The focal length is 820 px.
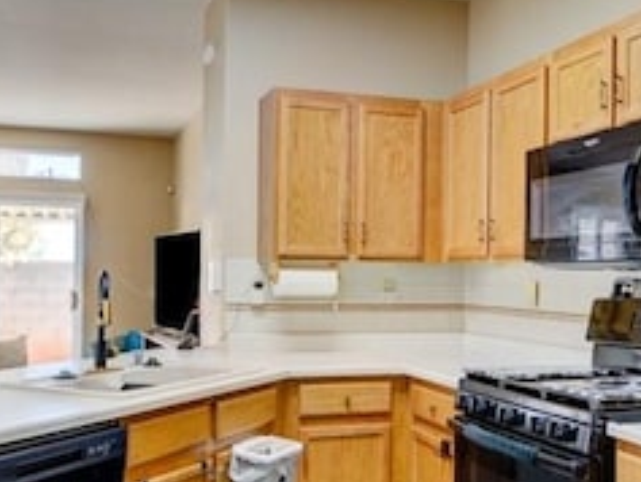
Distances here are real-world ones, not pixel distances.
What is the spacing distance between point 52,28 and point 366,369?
2.99 meters

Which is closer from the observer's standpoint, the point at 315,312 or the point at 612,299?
the point at 612,299

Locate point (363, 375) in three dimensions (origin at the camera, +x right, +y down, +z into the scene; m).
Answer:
(0.18, 0.54, 3.28)

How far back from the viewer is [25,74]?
6114 millimetres

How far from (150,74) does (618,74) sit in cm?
410

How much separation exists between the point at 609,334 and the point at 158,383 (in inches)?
60.8

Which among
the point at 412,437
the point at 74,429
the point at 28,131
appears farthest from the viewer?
the point at 28,131

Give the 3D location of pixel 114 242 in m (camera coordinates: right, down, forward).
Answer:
(-2.08, 0.02, 8.54)

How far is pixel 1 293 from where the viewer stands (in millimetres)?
8107

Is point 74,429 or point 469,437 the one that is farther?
point 469,437

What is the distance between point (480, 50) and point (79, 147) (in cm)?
542

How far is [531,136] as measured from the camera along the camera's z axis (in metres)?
3.08

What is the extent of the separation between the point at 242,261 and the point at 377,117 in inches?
35.5

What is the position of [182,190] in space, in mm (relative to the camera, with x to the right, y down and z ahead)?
(-1351, -491, 8274)

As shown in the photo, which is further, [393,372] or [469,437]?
[393,372]

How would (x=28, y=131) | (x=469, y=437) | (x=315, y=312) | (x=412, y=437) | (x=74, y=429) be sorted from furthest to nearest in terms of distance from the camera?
(x=28, y=131), (x=315, y=312), (x=412, y=437), (x=469, y=437), (x=74, y=429)

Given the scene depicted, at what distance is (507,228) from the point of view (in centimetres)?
323

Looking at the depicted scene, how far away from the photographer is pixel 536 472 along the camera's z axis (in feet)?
7.46

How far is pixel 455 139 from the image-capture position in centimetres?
370

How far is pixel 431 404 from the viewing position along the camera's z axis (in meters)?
3.10

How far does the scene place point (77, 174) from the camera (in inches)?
331

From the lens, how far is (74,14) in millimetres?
4661

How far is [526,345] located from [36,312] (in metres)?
5.98
